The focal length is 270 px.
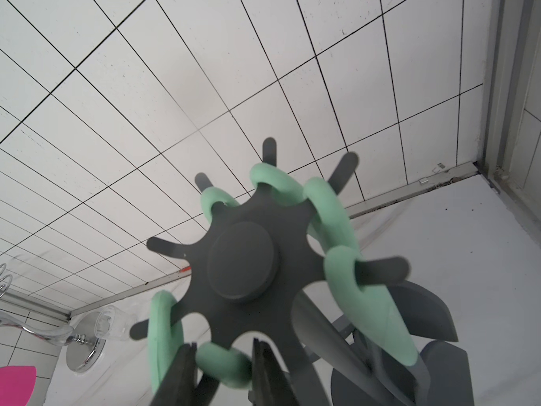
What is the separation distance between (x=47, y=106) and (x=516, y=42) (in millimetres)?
595

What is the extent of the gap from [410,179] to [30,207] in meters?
0.746

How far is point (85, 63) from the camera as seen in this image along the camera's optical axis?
0.995 feet

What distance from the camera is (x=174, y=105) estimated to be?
14.37 inches

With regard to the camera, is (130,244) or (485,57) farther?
(130,244)

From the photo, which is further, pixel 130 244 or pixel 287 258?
pixel 130 244

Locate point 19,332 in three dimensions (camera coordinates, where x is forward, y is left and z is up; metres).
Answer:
(0.686, 0.773, -0.373)

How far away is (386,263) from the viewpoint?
87 millimetres

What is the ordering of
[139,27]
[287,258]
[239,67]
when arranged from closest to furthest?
[287,258]
[139,27]
[239,67]

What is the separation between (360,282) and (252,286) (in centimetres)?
3.4

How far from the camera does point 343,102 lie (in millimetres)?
408

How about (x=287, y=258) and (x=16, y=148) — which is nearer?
(x=287, y=258)

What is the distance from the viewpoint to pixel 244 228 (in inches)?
4.11

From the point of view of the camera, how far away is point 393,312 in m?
0.116

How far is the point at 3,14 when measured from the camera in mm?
252

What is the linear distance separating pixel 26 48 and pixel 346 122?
1.451 feet

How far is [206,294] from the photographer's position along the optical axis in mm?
100

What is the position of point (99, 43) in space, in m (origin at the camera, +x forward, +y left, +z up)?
(0.294, 0.210, 0.183)

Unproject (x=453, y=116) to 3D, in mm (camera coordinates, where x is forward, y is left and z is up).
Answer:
(455, -266, 121)

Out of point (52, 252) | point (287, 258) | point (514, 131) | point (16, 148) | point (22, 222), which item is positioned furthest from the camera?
point (52, 252)

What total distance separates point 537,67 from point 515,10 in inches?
3.12

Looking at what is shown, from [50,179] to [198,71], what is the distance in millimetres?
338

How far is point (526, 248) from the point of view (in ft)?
1.384
